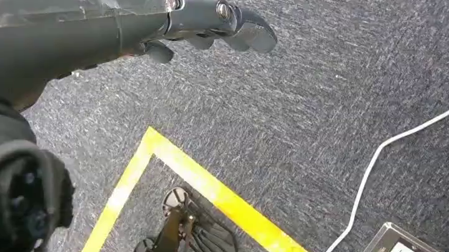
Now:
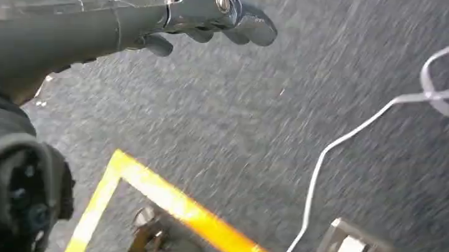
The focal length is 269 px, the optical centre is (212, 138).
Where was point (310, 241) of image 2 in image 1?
[355, 241]
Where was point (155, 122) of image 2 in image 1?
[191, 100]
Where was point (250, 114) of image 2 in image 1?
[297, 98]
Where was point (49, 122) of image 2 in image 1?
[82, 93]
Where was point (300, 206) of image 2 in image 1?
[346, 203]
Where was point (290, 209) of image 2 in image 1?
[335, 205]
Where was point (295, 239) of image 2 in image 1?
[337, 238]
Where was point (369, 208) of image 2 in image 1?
[429, 214]
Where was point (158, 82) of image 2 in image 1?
[197, 56]
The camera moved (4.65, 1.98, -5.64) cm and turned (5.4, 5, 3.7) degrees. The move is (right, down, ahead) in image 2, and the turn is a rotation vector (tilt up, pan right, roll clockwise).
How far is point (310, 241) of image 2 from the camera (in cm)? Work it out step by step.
Match in image 1: (355, 241)
Lens distortion: small
Corrected for the turn = (355, 241) rotated by (-5.4, -5, -3.7) degrees = (338, 257)
Disparity in x = 338 − 310 = 28 px
Pixels from centre = 338 − 212 = 126 px
Depth = (focal length × move right − pixels from centre × move ahead) ÷ disparity = (269 × 4.65 − 126 × (-5.64)) ÷ 28 = (1250.85 − (-710.64)) ÷ 28 = 1961.49 ÷ 28 = 70.1 cm
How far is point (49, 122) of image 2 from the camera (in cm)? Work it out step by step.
Match in image 1: (82, 93)
Lens distortion: small
Corrected for the turn = (82, 93) rotated by (-5.4, -5, -3.7) degrees = (51, 127)
Disparity in y = 127 − 122 = 5 px, too small to triangulate
Depth by eye ≈ 100.5 cm
